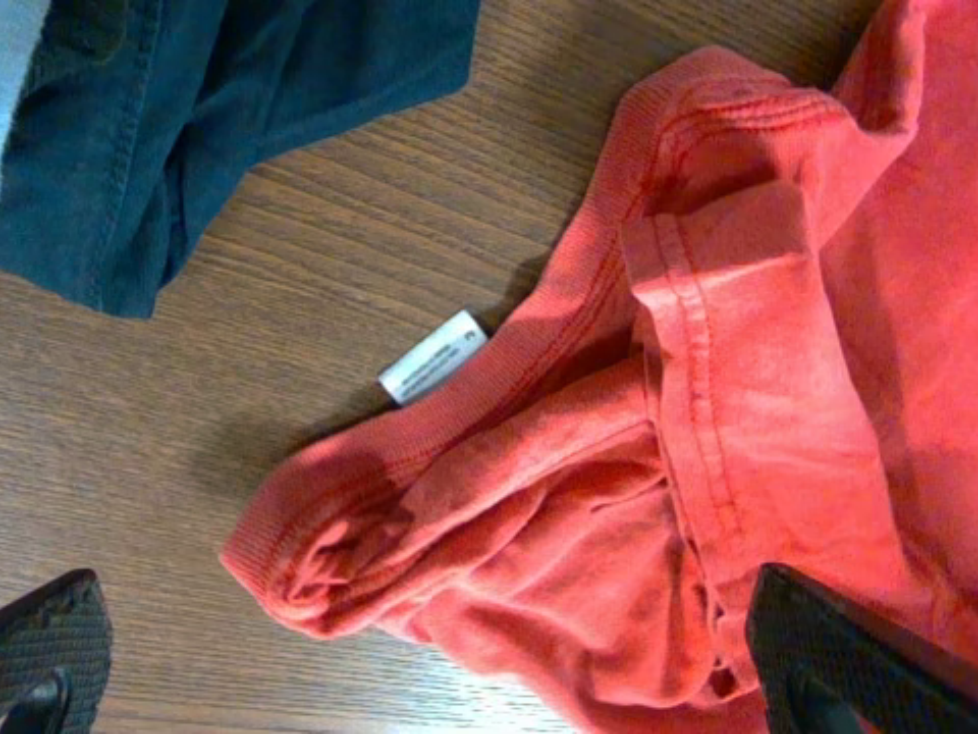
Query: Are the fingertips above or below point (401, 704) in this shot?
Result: above
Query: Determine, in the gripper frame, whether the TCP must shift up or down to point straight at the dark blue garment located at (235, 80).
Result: up
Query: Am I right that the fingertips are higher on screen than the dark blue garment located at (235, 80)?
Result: nope
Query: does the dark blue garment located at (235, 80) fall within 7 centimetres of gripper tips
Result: nope
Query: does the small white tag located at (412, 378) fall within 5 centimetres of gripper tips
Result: nope
